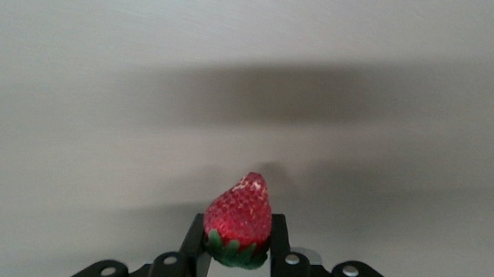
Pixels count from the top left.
Measured across, the strawberry seen at [238, 216] comes to three centimetres.
